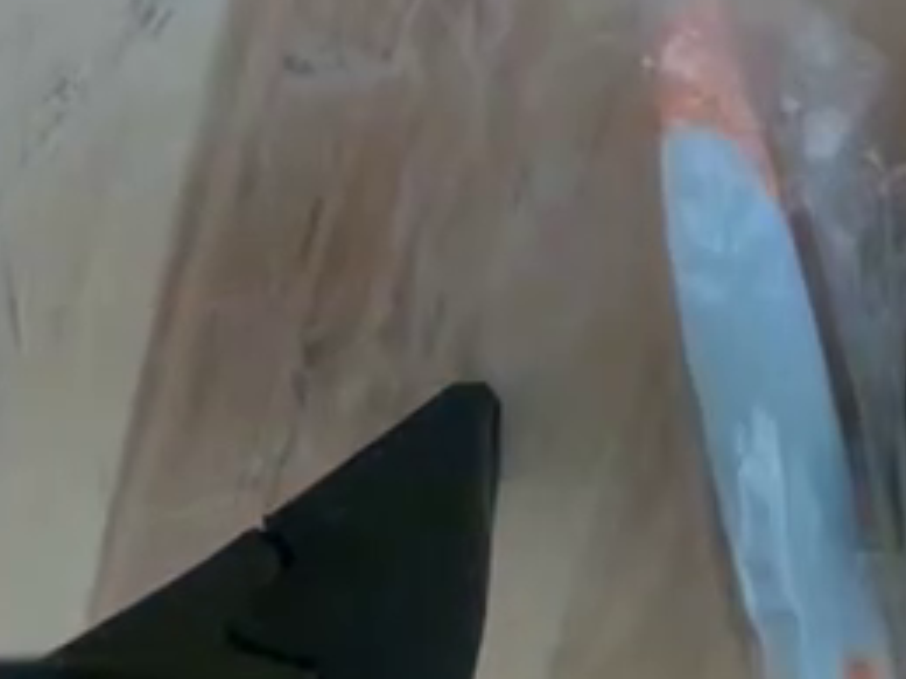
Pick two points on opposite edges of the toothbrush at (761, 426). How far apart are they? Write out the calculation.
Physical size ~ 1.3 cm
Edge pixels: (706, 440), (835, 409)
Apparent size = sqrt((835 - 706)**2 + (440 - 409)**2) = 133 px
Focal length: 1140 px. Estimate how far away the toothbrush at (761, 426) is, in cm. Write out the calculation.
Distance from the camera = focal length * physical size / apparent size = 1140 * 1.3 / 133 = 11.1 cm
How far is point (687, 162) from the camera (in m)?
0.104
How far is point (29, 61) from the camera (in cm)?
10.3
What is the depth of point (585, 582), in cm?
11.6
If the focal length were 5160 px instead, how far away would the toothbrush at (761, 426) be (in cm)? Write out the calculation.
Distance from the camera = focal length * physical size / apparent size = 5160 * 1.3 / 133 = 50.4 cm
